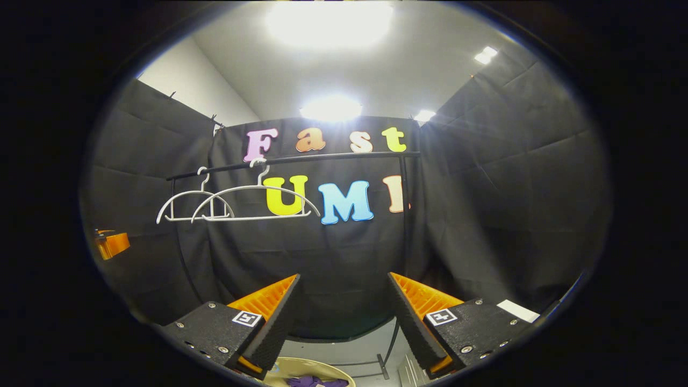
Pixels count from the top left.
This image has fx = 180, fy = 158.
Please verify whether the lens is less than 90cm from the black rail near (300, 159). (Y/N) Y.
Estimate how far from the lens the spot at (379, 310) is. Approx. 105.9cm.
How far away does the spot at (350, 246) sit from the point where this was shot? Approx. 110.4cm.
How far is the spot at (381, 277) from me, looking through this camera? Approx. 108.4cm.
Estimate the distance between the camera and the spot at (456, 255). Approx. 74.2cm.
